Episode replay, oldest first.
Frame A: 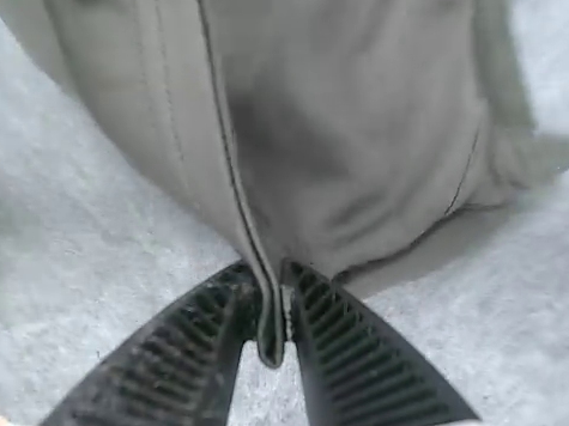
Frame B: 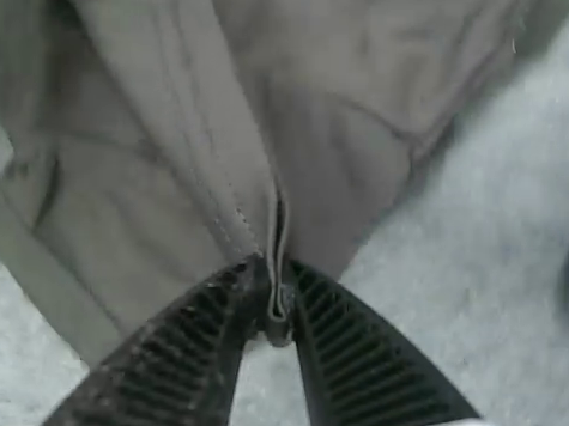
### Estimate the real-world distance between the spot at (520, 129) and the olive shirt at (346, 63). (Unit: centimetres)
7.8 cm

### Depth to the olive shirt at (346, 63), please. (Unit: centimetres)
20.5 cm

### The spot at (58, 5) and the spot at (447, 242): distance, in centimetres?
17.4 cm

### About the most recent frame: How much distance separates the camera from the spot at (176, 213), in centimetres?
20.5 cm

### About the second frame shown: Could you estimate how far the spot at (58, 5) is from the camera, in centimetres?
19.7 cm

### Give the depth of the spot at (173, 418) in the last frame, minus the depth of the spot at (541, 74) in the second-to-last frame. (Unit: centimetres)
-12.9 cm

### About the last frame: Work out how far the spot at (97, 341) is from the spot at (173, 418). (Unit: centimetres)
14.7 cm

